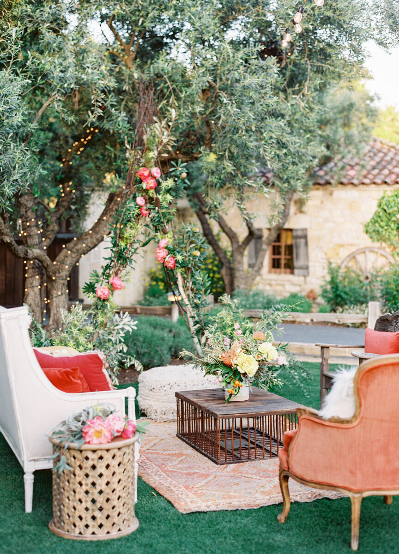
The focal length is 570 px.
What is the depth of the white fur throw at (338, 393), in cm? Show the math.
Edges: (341, 367), (341, 419)
Physical size ≈ 26.8 cm
Apparent size = 419 − 367 = 52 px
Distance = focal length × physical size ÷ apparent size = 570 × 26.8 ÷ 52 = 293.8 cm
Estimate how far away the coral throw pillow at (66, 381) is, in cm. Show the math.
Edges: (42, 369), (89, 390)
Physical size ≈ 35.2 cm
Apparent size = √((89 − 42)² + (390 − 369)²) = 51 px
Distance = focal length × physical size ÷ apparent size = 570 × 35.2 ÷ 51 = 393.4 cm
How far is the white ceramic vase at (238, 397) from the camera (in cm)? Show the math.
Edges: (224, 393), (249, 393)
Physical size ≈ 19.4 cm
Apparent size = 249 − 224 = 25 px
Distance = focal length × physical size ÷ apparent size = 570 × 19.4 ÷ 25 = 442.3 cm
